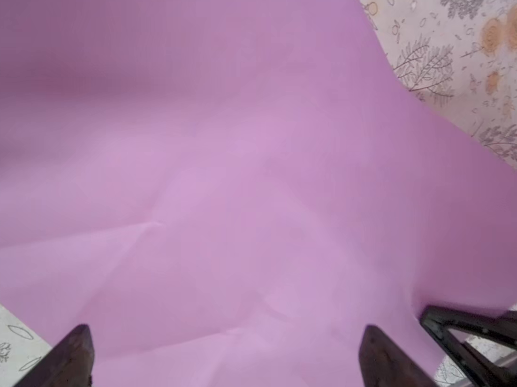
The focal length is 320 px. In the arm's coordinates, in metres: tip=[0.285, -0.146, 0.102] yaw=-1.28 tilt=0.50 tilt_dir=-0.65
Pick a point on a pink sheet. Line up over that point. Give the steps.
Pink sheet: at (95, 88)
Where the gripper would land: (157, 231)
Offset right in the picture ≈ -0.027 m
Offset up in the picture ≈ 0.073 m
Picture right, in the arm's axes = (cos(yaw), sin(yaw)) = (cos(-1.28), sin(-1.28)) = (0.287, -0.958)
Picture up, in the arm's axes = (-sin(yaw), cos(yaw)) = (0.958, 0.287)
Move = offset right × picture right + offset up × picture up = -0.027 × (0.287, -0.958) + 0.073 × (0.958, 0.287) = (0.062, 0.047) m
Target = tip + move = (0.285, -0.146) + (0.062, 0.047) = (0.347, -0.099) m
Length of the move = √(0.062² + 0.047²) = 0.078 m
Lined up already (within 0.02 m)? 0.078 ≥ 0.02, so no
